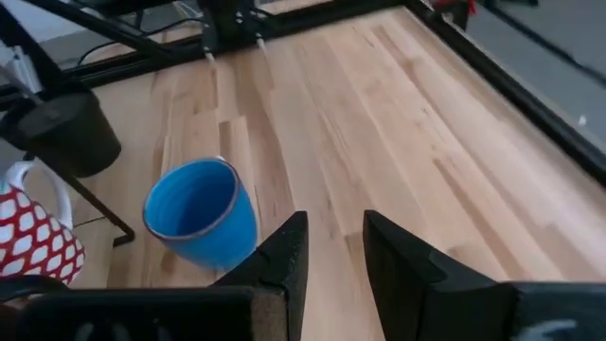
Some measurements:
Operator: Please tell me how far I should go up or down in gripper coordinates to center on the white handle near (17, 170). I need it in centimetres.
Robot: 3.8 cm down
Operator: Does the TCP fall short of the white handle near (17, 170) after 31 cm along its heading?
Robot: no
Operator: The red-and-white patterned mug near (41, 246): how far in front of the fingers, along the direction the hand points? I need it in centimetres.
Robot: approximately 12.7 cm
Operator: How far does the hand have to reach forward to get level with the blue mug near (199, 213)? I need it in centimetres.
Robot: approximately 18.3 cm
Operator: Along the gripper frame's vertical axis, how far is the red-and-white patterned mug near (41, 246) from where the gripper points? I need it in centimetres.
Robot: 9.7 cm down
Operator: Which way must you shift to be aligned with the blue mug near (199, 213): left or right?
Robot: left
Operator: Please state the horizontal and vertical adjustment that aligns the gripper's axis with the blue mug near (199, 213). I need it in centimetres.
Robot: 12.3 cm left, 9.5 cm down
